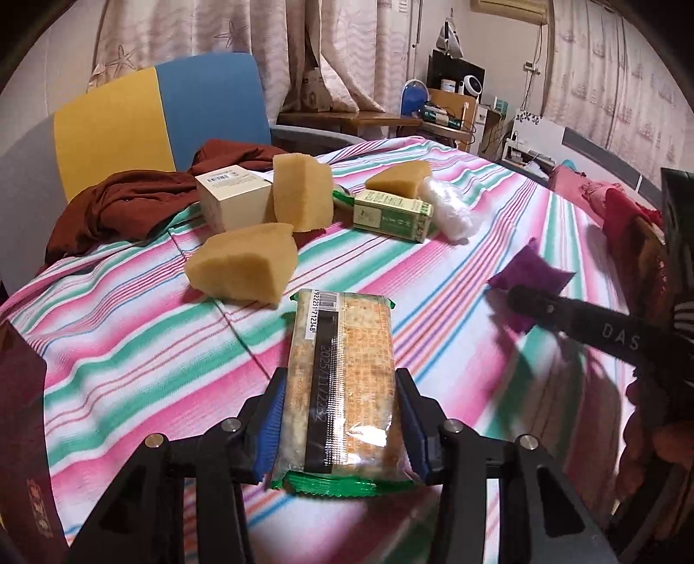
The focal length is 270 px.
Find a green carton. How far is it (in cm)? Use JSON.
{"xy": [390, 214], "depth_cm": 22.8}
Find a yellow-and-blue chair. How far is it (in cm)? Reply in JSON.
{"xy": [152, 116], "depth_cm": 49.8}
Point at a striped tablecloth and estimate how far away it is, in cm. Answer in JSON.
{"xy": [129, 347], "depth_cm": 13.3}
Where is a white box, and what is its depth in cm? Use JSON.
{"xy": [231, 198], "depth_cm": 18.2}
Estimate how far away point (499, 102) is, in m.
1.744
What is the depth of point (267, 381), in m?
0.128
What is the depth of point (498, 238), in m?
0.251
